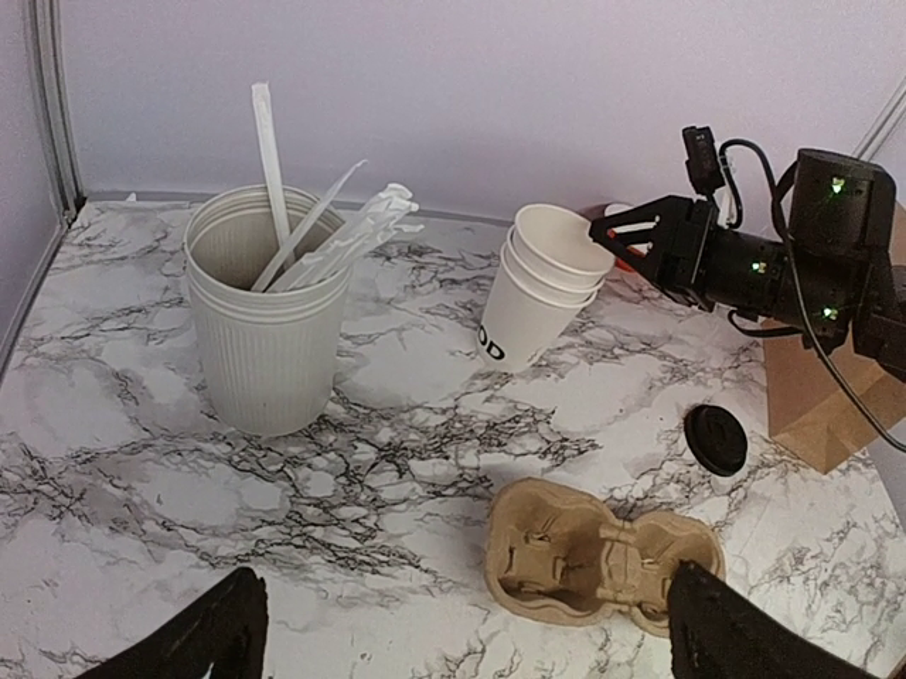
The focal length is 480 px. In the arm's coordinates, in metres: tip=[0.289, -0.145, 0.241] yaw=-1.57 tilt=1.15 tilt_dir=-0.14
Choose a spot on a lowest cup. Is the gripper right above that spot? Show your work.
Lowest cup: pixel (513, 340)
Going straight down, the gripper lands at: (358, 651)
Error right in the image: about 0.104 m
Error up in the image: about 0.254 m
Image right, in the arm's axes = (cos(yaw), sin(yaw)) = (cos(-1.57), sin(-1.57)) = (0.001, -1.000)
Image up, in the arm's axes = (-sin(yaw), cos(yaw)) = (1.000, 0.001)
Move = error right * image right + error up * image up = 0.104 * (0.001, -1.000) + 0.254 * (1.000, 0.001) = (0.254, -0.104) m
New position = tip + move = (0.289, -0.145) + (0.254, -0.104) = (0.543, -0.249) m
Length of the move = sqrt(0.254^2 + (-0.104)^2) = 0.274 m
Lined up (within 0.02 m)? 0.274 >= 0.02, so no
